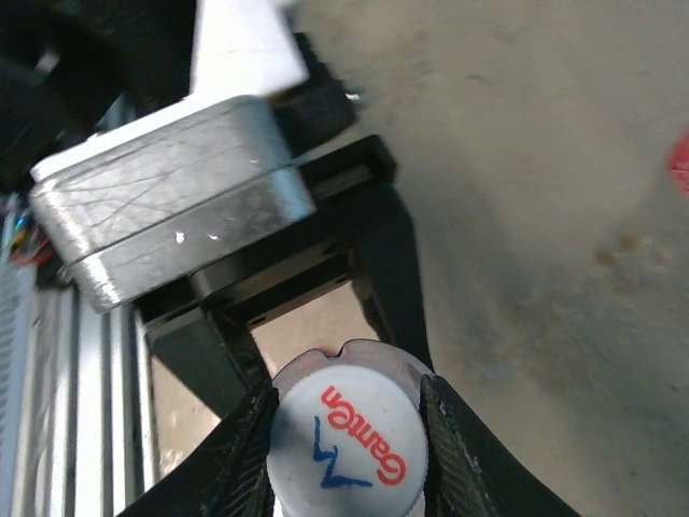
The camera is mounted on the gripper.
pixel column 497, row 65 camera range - 17.3 in
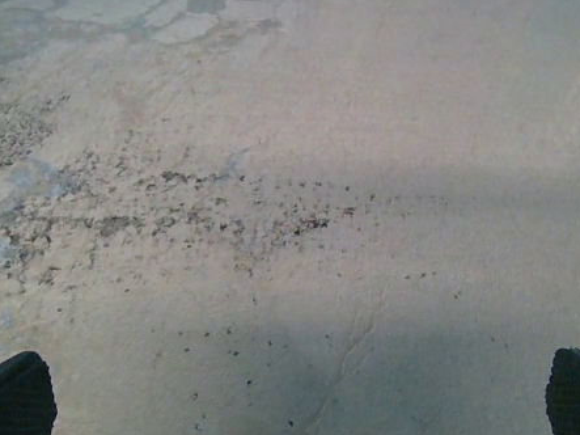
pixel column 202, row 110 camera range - 10.3 in
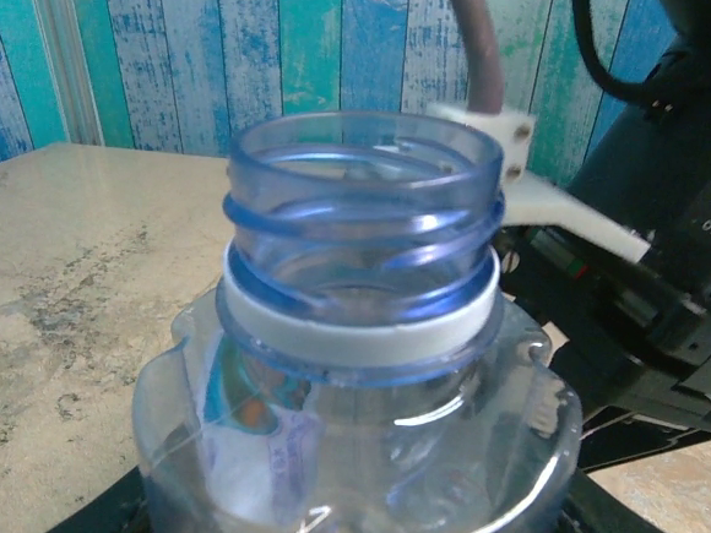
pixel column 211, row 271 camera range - 15.0 in
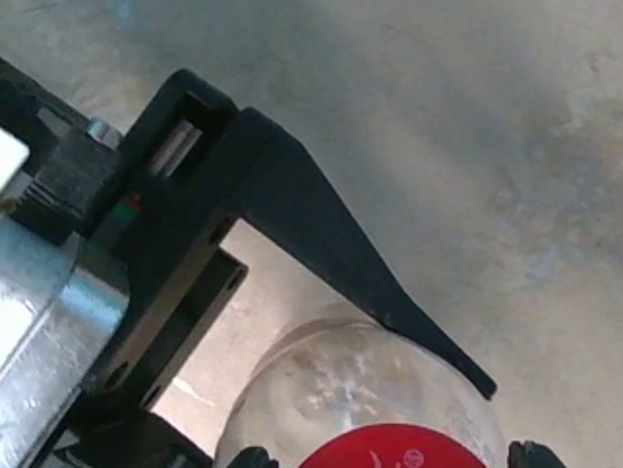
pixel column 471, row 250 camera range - 13.0 in
